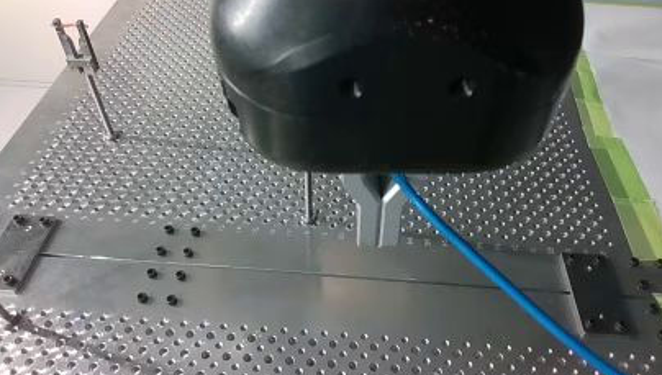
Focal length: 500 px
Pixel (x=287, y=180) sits 63.6 cm from the camera.
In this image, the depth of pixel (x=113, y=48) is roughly 83.9 cm.
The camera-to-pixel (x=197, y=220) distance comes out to 58.7 cm.
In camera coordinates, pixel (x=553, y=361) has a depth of 47.3 cm.
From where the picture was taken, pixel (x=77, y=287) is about 52.2 cm away.
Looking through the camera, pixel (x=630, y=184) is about 64.2 cm away.
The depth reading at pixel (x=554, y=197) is 62.3 cm.
